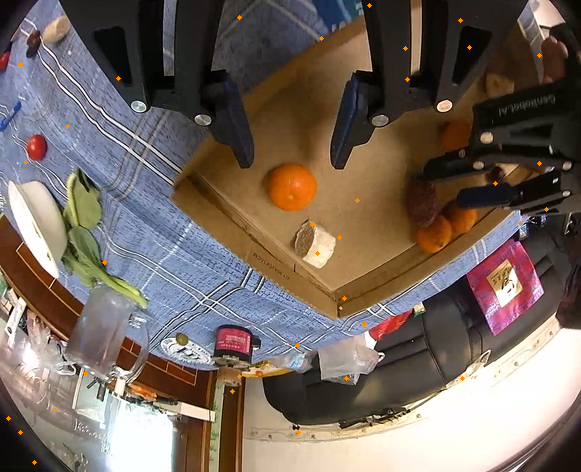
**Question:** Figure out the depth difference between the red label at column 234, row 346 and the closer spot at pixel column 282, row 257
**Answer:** Compared with the spot at pixel column 282, row 257, the red label at column 234, row 346 is farther from the lens by 0.068 metres.

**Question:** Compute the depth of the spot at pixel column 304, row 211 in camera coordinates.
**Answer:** Looking through the camera, the spot at pixel column 304, row 211 is about 0.181 metres away.

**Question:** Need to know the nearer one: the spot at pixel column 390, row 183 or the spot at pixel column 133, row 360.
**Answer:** Of the spot at pixel column 390, row 183 and the spot at pixel column 133, row 360, the lower depth value goes to the spot at pixel column 390, row 183.

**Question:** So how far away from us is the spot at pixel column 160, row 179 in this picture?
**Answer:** The depth of the spot at pixel column 160, row 179 is 0.162 metres.

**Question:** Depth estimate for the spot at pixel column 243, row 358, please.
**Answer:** The spot at pixel column 243, row 358 sits 0.265 metres from the camera.

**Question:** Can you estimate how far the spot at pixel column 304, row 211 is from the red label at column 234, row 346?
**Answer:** In the real scene, the red label at column 234, row 346 and the spot at pixel column 304, row 211 are separated by 0.223 metres, point to point.

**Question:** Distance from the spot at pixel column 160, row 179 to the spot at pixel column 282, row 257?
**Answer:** A string stretched from the spot at pixel column 282, row 257 to the spot at pixel column 160, row 179 would measure 0.130 metres.

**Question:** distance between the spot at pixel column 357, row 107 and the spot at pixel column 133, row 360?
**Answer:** The spot at pixel column 357, row 107 and the spot at pixel column 133, row 360 are 0.983 metres apart.

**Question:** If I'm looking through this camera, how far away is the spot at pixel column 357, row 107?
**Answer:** In this image, the depth of the spot at pixel column 357, row 107 is roughly 0.070 metres.

